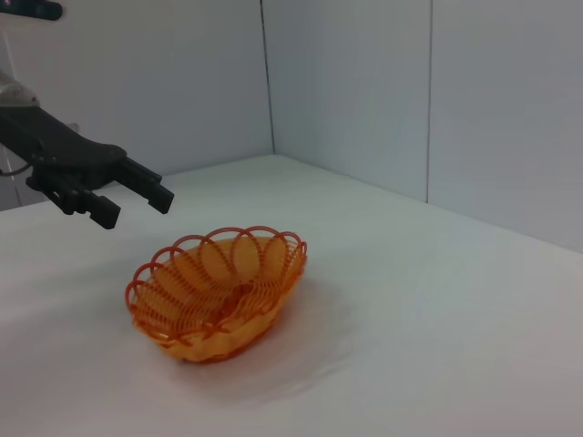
depth from camera for the spot at (273,146)
Measure in m.
=> About 1.001 metres
Which object lies further away from the lens, the spot at (395,65) or the spot at (228,377)?
=> The spot at (395,65)
I'm trying to tell which is farther from the camera, the spot at (290,158) or the spot at (35,393).
=> The spot at (290,158)
The spot at (478,135) — depth (m)?
=> About 0.587 metres
